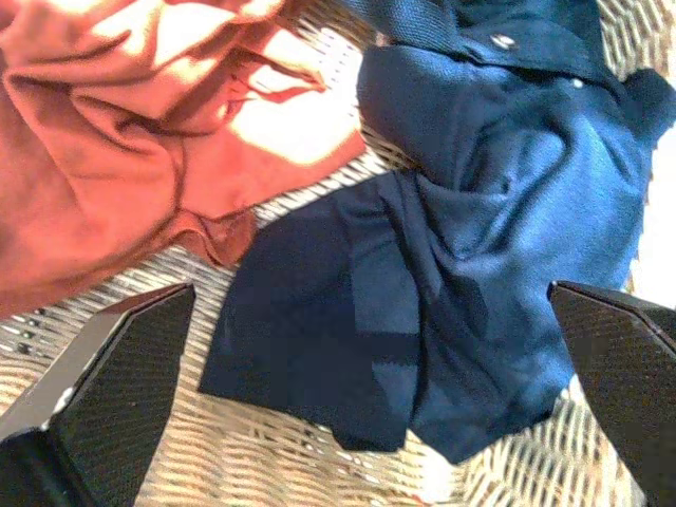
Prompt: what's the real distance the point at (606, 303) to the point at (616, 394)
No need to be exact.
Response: Approx. 2 cm.

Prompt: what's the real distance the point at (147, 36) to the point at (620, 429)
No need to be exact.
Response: Approx. 18 cm.

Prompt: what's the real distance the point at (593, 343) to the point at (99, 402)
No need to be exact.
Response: Approx. 10 cm.

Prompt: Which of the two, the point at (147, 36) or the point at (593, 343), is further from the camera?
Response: The point at (147, 36).

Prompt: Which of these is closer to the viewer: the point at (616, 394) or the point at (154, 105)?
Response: The point at (616, 394).

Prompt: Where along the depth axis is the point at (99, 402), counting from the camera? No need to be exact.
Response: Approx. 7 cm.

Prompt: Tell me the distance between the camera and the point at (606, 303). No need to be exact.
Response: Approx. 8 cm.

